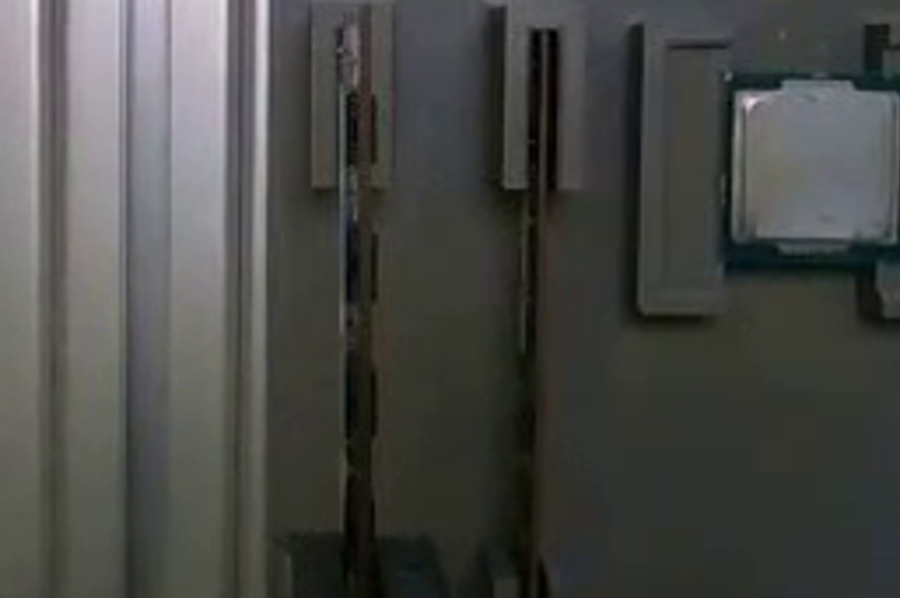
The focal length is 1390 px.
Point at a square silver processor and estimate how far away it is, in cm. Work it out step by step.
Location: (810, 138)
Endpoints: (817, 78), (817, 250)
Size in the image = 250 - 78 = 172 px
True size ~ 3.3 cm
Depth = focal length * true size / size in the image = 1390 * 3.3 / 172 = 26.7 cm
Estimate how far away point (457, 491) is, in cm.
28.4
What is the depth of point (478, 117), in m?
0.279
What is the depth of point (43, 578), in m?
0.296
